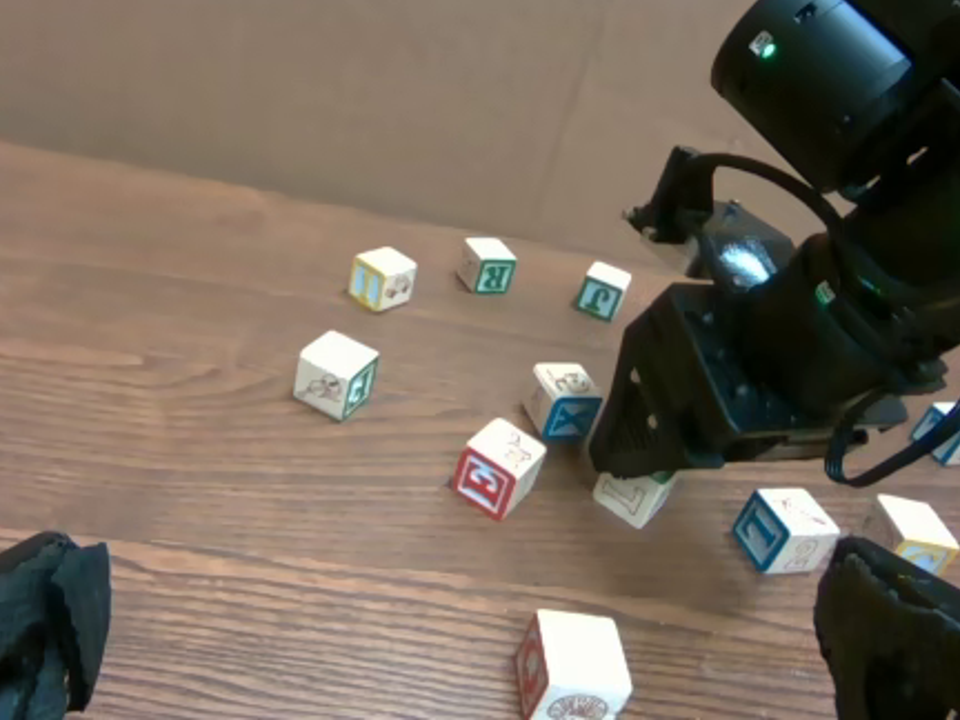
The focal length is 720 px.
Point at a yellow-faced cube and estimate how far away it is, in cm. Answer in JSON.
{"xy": [383, 267], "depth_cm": 46.1}
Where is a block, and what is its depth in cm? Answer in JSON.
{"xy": [783, 530], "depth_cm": 33.8}
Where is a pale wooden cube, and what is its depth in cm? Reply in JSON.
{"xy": [334, 383], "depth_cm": 36.1}
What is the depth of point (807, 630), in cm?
32.5
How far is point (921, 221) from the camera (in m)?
0.218
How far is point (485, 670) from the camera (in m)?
0.271
